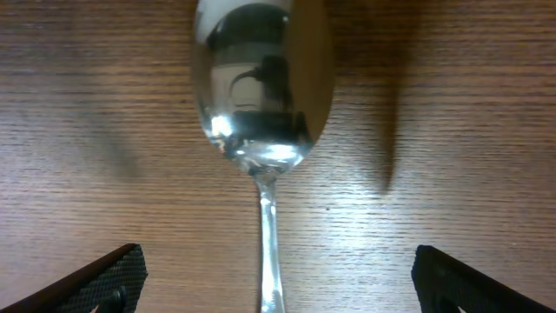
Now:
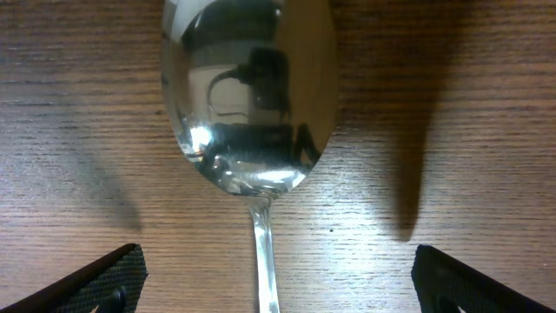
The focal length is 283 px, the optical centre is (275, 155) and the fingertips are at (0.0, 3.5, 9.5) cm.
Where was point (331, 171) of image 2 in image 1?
[328, 155]
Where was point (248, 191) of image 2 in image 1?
[255, 169]
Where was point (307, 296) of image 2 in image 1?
[306, 271]
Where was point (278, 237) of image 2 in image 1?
[281, 215]
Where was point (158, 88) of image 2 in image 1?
[185, 80]
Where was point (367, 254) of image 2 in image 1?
[359, 231]
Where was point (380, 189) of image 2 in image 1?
[370, 172]
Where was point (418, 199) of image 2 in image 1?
[403, 182]
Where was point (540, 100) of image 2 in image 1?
[503, 97]
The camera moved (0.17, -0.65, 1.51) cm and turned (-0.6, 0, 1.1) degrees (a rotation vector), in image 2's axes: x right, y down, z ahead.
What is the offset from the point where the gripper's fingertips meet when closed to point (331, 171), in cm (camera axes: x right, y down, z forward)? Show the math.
Match in image 1: (328, 155)
Lens distortion: small
Without the rotation = (328, 155) rotated by (0.6, 0, -1.1) degrees = (328, 151)
Disparity in y = 151 - 171 = -20 px
Pixels from centre = 151 - 155 = -4 px
Depth = (focal length · move down - pixels from centre · move ahead) / disparity = (283 · (-0.65) - (-4) · 1.51) / (-20) = (-183.95 - (-6.04)) / (-20) = -177.91 / (-20) = 8.9 cm
Right of the camera = (x - centre x) · depth / focal length = (331 - 275) · 8.9 / 283 = 1.8 cm
Down from the camera = (y - centre y) · depth / focal length = (171 - 155) · 8.9 / 283 = 0.5 cm
From the fingertips = (right, down, depth) - fingertips = (1.8, 0.5, 8.9) - (0.0, 3.5, 9.5) = (1.8, -3.0, -0.6) cm
Would the fingertips close on that exact spot? no
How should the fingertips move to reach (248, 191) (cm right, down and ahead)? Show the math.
Match in image 1: (255, 169)
Lens distortion: small
Without the rotation = (255, 169) rotated by (0.6, 0, -1.1) degrees = (255, 166)
Disparity in y = 166 - 191 = -25 px
Pixels from centre = 166 - 155 = 11 px
Depth = (focal length · move down - pixels from centre · move ahead) / disparity = (283 · (-0.65) - 11 · 1.51) / (-25) = (-183.95 - 16.61) / (-25) = -200.56 / (-25) = 8.0 cm
Right of the camera = (x - centre x) · depth / focal length = (248 - 275) · 8.0 / 283 = -0.8 cm
Down from the camera = (y - centre y) · depth / focal length = (191 - 155) · 8.0 / 283 = 1.0 cm
From the fingertips = (right, down, depth) - fingertips = (-0.8, 1.0, 8.0) - (0.0, 3.5, 9.5) = (-0.8, -2.5, -1.5) cm
Would the fingertips close on that exact spot? no
